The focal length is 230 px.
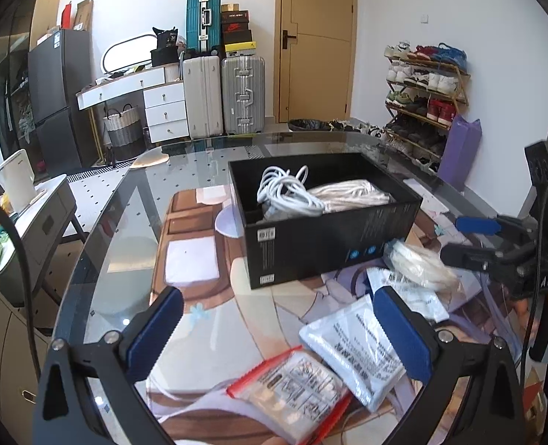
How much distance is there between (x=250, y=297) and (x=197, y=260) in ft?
0.238

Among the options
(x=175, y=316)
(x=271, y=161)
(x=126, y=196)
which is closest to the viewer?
(x=175, y=316)

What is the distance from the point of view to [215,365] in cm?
14.1

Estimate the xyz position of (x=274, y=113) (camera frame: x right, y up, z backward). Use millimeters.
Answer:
(3, 1174, -2258)

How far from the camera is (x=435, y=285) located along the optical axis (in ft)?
0.533

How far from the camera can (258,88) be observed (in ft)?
5.240

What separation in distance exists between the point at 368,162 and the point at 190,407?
0.312 meters

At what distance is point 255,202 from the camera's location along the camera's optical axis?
27.7 cm

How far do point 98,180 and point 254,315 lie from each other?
1.864m

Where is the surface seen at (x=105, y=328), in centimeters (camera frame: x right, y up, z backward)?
(-16.0, -10.0, -15.4)

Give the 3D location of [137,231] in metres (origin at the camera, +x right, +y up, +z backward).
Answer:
(-0.182, -0.012, -0.264)

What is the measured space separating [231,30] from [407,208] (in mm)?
2007

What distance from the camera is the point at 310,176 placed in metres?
0.276

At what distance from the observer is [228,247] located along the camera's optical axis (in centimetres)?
24.1

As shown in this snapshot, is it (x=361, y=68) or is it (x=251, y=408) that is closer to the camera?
(x=251, y=408)

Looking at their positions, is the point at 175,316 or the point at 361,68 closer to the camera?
the point at 175,316

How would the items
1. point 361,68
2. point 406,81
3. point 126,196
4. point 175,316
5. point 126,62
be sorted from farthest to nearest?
1. point 361,68
2. point 126,62
3. point 406,81
4. point 126,196
5. point 175,316

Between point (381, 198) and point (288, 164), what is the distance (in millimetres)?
113

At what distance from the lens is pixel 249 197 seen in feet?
0.886

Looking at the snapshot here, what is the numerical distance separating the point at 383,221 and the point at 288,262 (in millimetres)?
94

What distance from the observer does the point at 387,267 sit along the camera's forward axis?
0.707ft

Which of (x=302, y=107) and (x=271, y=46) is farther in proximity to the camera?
(x=302, y=107)

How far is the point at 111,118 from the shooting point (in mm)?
1378
